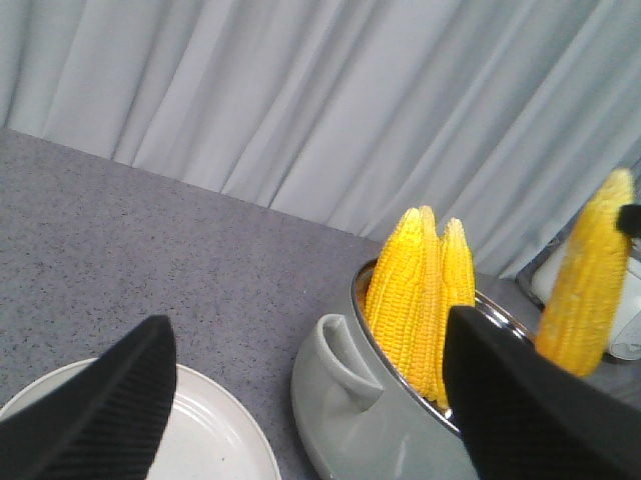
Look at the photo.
**The pot at x=368, y=427 is the target. How far do I shift sideways and vertically to align?**
Just 4 centimetres right and 20 centimetres down.

**The corn at x=395, y=292: nearer than 15 centimetres to the end effector's fingertips?**
no

**What is the forward (approach-axis) distance from the jaw tips to the pot at x=368, y=427?**
17 centimetres or so.

